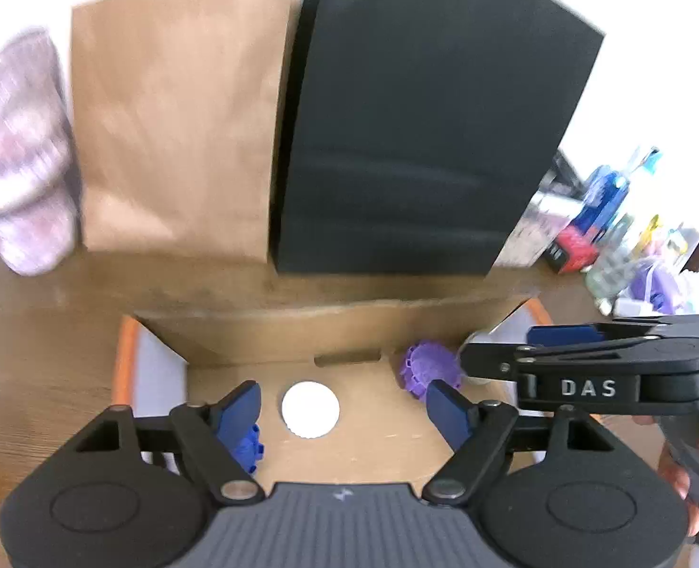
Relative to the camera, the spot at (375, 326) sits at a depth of 27.7 centimeters.
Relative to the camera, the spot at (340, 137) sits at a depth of 26.1 centimeters.
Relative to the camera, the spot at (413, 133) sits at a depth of 26.8 centimeters.
